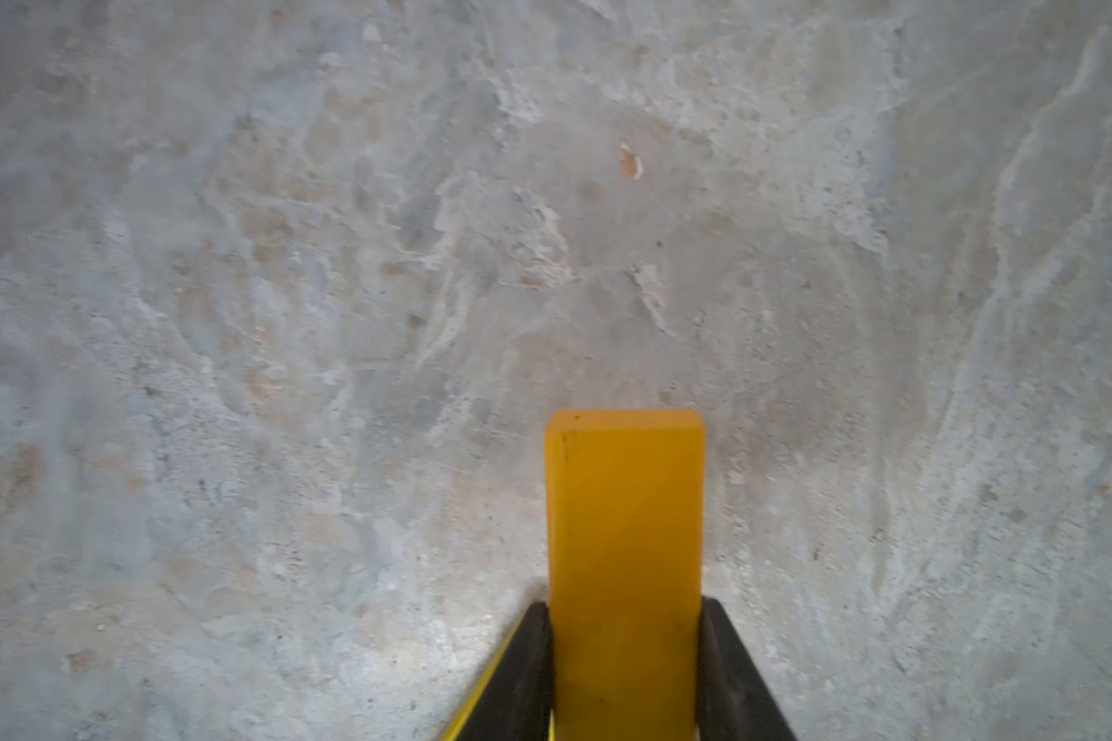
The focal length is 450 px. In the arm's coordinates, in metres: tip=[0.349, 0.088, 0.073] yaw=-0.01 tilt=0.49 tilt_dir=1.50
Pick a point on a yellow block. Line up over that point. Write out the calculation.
Yellow block: pixel (625, 459)
Where the gripper would land: (619, 621)
Offset right in the image: about 0.000 m
Offset up in the image: about 0.035 m
Image right, in the arm's axes = (cos(yaw), sin(yaw)) = (cos(-0.01), sin(-0.01)) = (1.000, -0.010)
Image up, in the arm's axes = (-sin(yaw), cos(yaw)) = (0.010, 1.000)
Move = offset right * image right + offset up * image up = 0.000 * (1.000, -0.010) + 0.035 * (0.010, 1.000) = (0.000, 0.035) m
Target = tip + move = (0.349, 0.088) + (0.000, 0.035) = (0.349, 0.123) m
Distance to move = sqrt(0.000^2 + 0.035^2) = 0.035 m
Lined up to begin with (within 0.02 m)? 0.035 >= 0.02, so no
